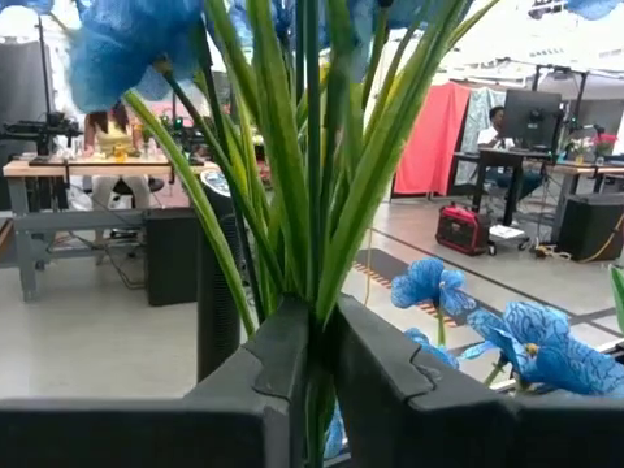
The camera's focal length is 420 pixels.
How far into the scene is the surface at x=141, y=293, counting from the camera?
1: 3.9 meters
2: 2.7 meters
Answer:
2
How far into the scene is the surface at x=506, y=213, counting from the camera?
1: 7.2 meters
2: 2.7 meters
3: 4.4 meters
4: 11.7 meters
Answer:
3
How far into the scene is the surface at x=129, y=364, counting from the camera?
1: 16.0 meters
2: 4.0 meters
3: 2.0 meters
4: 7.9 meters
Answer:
3
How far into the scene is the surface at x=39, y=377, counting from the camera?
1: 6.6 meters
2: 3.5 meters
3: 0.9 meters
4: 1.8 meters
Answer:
4
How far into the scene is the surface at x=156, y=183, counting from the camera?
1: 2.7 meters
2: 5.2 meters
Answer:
1
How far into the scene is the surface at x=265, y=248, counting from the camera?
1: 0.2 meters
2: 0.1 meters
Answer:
2
